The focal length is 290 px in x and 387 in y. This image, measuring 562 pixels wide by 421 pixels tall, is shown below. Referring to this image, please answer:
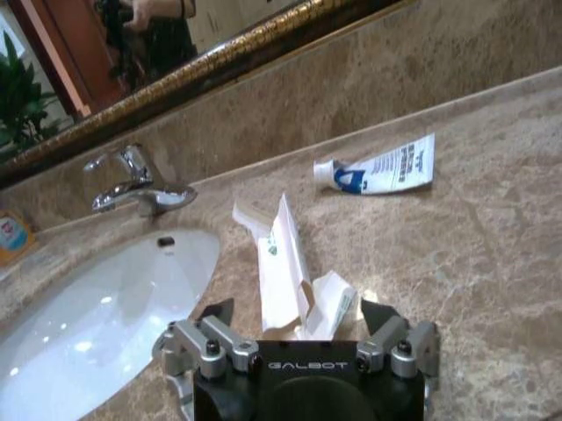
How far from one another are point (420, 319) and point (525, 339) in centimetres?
5.9

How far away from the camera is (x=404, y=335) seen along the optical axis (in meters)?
0.15

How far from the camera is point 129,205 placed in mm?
723

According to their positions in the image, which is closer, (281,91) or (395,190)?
(395,190)

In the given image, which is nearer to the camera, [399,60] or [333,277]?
[333,277]

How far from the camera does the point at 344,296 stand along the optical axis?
0.724 ft

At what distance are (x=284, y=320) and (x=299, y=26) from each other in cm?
36.7

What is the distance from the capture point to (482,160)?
1.032 feet

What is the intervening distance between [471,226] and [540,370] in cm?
11.2

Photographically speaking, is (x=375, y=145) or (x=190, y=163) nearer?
(x=375, y=145)

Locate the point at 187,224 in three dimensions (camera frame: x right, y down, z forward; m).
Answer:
(-0.178, 0.011, 0.529)

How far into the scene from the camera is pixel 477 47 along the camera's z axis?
411mm

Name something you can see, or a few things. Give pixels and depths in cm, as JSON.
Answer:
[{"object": "sachet", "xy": [289, 264], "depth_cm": 26.7}]

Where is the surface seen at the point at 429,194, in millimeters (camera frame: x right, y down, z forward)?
(159, -18, 309)

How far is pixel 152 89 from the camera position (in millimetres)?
569

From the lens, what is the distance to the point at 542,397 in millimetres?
152

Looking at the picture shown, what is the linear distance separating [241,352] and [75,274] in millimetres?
589

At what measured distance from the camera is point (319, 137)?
52.8cm
